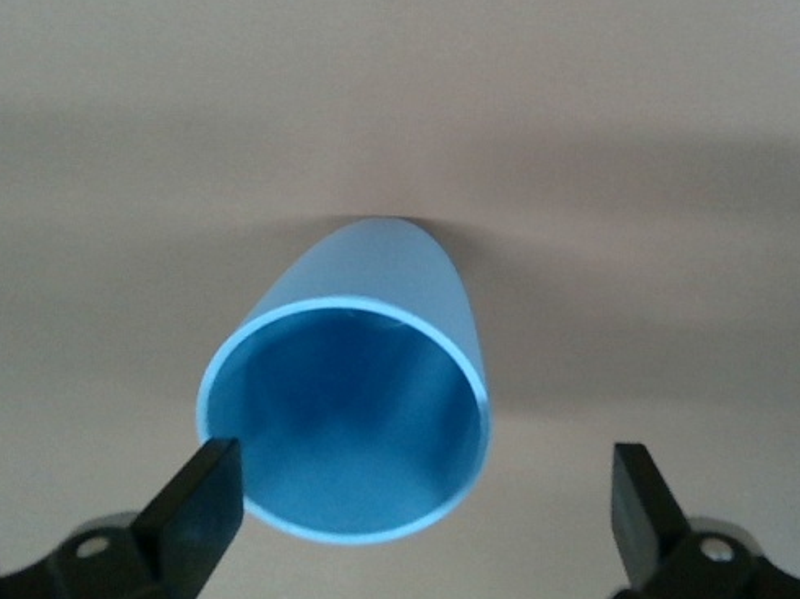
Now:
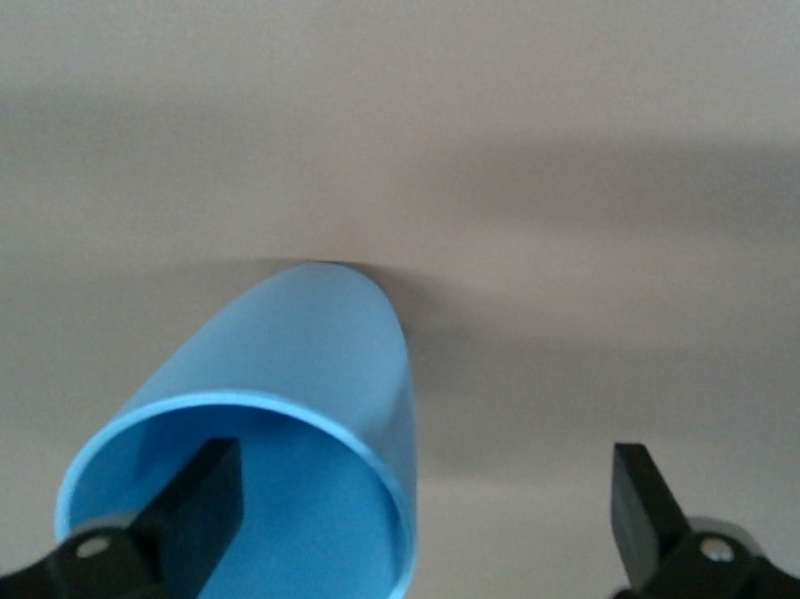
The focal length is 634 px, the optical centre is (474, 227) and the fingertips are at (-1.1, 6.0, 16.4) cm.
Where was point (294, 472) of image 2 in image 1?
[369, 398]
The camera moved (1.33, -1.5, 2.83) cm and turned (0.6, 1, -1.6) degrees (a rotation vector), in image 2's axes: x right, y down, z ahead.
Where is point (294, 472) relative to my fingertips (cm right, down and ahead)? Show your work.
Same point in image 1: (369, 398)
Lens distortion: small
With the camera's turn undone = (369, 398) rotated by (-0.6, -1, 1.6) degrees = (352, 403)
Shift in y = 403 − 472 = -69 px
Pixels from centre = 403 − 227 = 176 px
Depth = (focal length × move down − pixels from centre × move ahead) / shift = (634 × (-1.5) − 176 × 2.83) / (-69) = (-951 − 498.08) / (-69) = -1449.08 / (-69) = 21.0 cm
Right of the camera = (x − centre x) × depth / focal length = (294 − 474) × 21.0 / 634 = -6.0 cm
Down from the camera = (y − centre y) × depth / focal length = (472 − 227) × 21.0 / 634 = 8.1 cm
Offset = (right, down, depth) − fingertips = (-6.0, 8.1, 21.0) − (-1.1, 6.0, 16.4) = (-4.9, 2.1, 4.6) cm
Between the fingers? no
